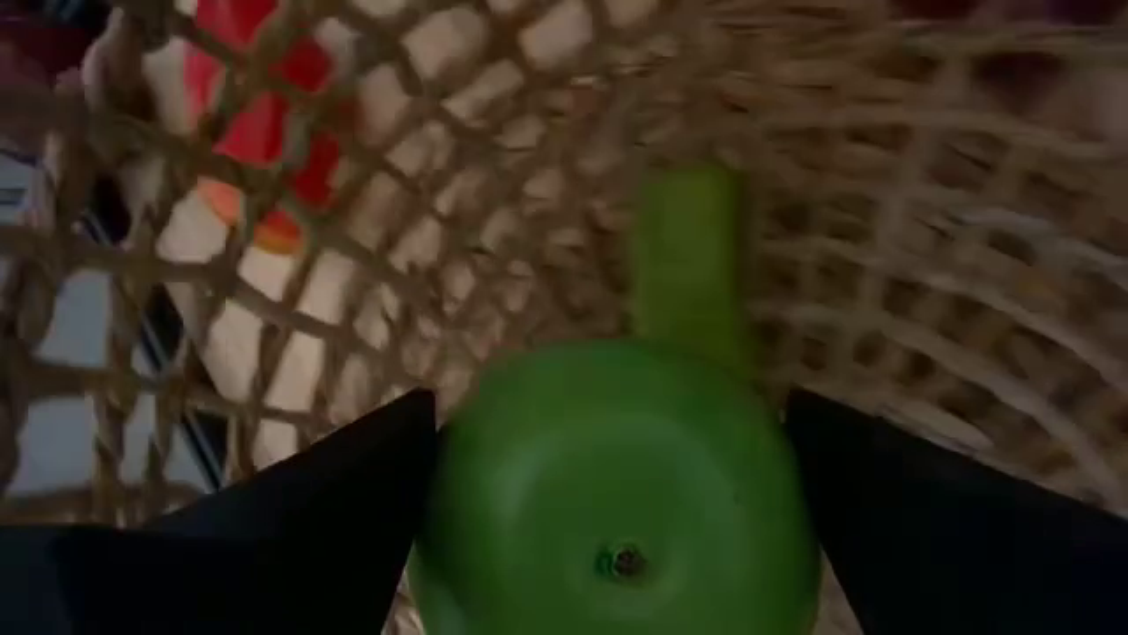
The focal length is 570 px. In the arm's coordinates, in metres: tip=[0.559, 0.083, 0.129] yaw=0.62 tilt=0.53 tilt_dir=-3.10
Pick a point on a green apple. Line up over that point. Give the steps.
Green apple: pixel (617, 487)
Going straight down, the gripper lands at: (621, 423)
Error right in the image ≈ 0.009 m
Error up in the image ≈ -0.003 m
Image right, in the arm's axes = (cos(yaw), sin(yaw)) = (cos(0.62), sin(0.62)) = (0.814, 0.581)
Image up, in the arm's axes = (-sin(yaw), cos(yaw)) = (-0.581, 0.814)
Move = error right × image right + error up × image up = 0.009 × (0.814, 0.581) + (-0.003) × (-0.581, 0.814) = (0.009, 0.003) m
Target = tip + move = (0.559, 0.083) + (0.009, 0.003) = (0.568, 0.086) m
Distance to move = √(0.009² + 0.003²) = 0.009 m
Lined up to begin with (within 0.02 m)? 0.009 < 0.02, so yes
